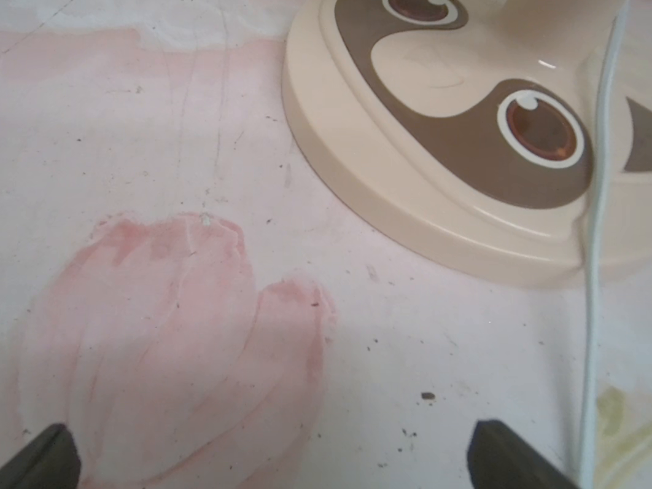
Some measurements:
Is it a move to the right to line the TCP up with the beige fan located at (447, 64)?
yes
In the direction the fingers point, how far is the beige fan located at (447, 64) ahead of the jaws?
14.7 cm
